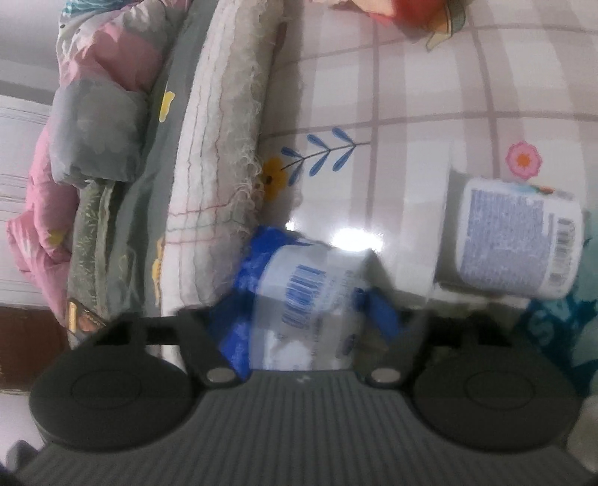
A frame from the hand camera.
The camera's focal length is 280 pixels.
Query: Pixel (439, 138) and pixel (103, 174): which one is nearer to the camera? Reply in plain English.
Result: Between pixel (439, 138) and pixel (103, 174), the lens is nearest to pixel (439, 138).
Query: Any idea how far pixel (147, 330) is from pixel (364, 221)? Roughly is fine. Reply in plain English.
Result: The segment joining pixel (147, 330) and pixel (364, 221) has a length of 135 mm.
Query: which one is more distant pixel (368, 245) or pixel (147, 330)
Reply in plain English.
Result: Of pixel (368, 245) and pixel (147, 330), the one sitting further away is pixel (368, 245).
Query: Please report the distance between the lens and pixel (522, 283). Roughly is fine. Reply in plain English.
Result: Pixel (522, 283) has a depth from the camera of 74 mm.
